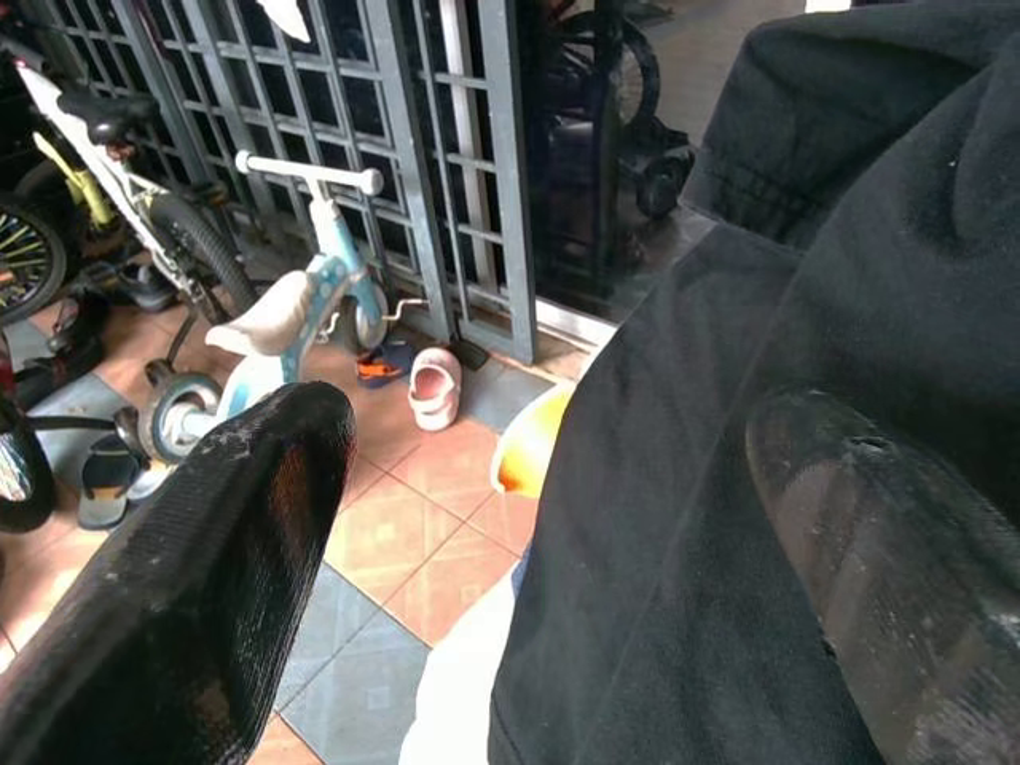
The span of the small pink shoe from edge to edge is 10 centimeters.
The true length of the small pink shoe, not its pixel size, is 16 centimeters.
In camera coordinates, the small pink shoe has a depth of 119 centimeters.
